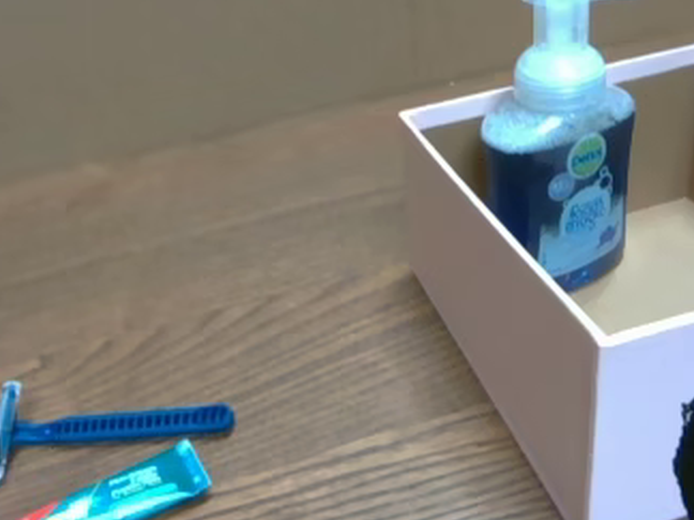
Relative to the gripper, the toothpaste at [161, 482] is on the left.
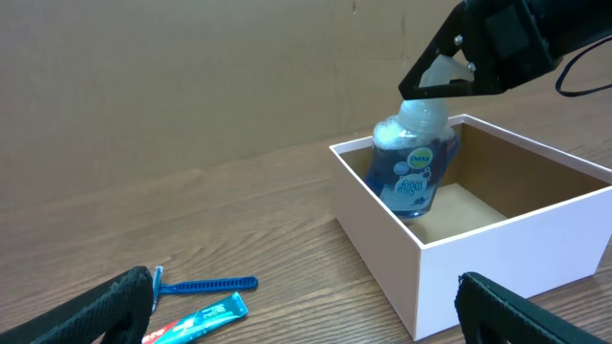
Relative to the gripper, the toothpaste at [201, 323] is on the left.
